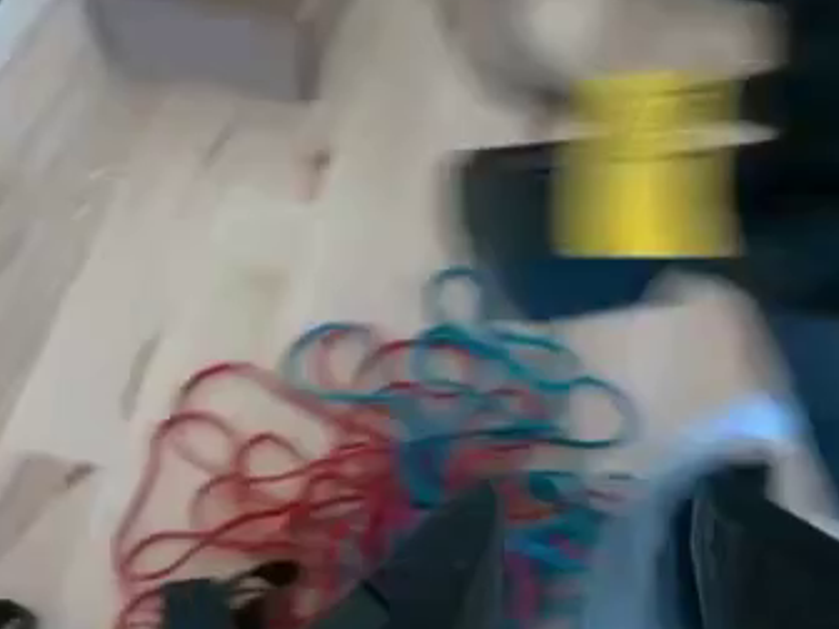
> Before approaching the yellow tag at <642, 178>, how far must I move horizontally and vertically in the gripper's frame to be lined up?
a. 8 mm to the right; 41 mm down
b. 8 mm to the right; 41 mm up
b
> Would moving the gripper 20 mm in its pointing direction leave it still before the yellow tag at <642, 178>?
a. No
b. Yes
b
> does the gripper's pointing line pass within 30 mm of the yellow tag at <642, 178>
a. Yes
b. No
b
